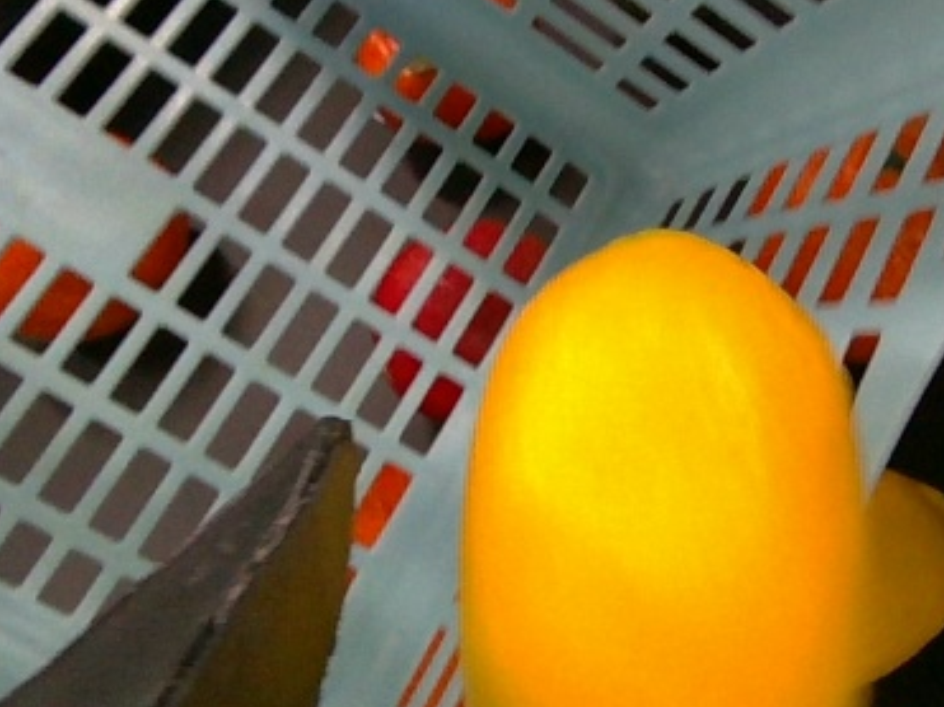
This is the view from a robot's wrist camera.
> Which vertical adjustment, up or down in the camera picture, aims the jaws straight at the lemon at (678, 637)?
down
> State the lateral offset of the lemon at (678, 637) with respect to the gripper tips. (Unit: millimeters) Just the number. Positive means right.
+3
